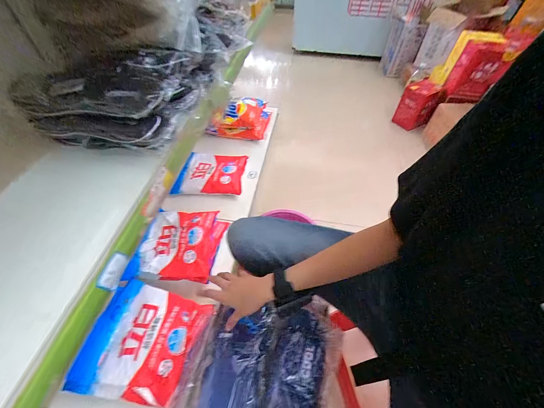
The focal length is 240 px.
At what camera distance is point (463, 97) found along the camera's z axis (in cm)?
127.5

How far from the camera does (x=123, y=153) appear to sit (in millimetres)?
457

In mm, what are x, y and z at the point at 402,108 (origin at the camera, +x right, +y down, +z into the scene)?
(759, -559, 1428)

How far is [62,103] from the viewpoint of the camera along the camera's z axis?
418 mm

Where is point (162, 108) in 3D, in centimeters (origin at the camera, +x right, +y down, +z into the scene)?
(-19.8, -17.4, 44.5)

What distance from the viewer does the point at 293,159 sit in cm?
166.7

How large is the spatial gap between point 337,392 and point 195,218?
2.070 feet

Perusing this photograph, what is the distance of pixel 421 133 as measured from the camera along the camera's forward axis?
1.553m

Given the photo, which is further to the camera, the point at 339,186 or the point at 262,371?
the point at 339,186

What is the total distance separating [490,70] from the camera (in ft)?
4.097

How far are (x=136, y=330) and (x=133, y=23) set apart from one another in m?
0.732

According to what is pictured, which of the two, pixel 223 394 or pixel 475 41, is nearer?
pixel 223 394

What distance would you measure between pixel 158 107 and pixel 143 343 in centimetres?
59.1

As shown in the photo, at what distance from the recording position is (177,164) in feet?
1.708

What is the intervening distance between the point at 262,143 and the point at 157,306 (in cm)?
87.5

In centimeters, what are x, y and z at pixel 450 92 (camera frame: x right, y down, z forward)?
(97.3, -60.8, 133.6)

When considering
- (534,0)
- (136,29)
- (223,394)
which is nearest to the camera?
(223,394)

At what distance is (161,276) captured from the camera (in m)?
0.776

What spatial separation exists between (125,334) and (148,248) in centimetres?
25.9

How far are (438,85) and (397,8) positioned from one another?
0.688 meters

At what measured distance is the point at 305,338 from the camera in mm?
484

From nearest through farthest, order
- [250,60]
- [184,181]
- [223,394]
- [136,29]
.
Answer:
[223,394]
[136,29]
[184,181]
[250,60]

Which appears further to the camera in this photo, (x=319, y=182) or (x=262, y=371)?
(x=319, y=182)
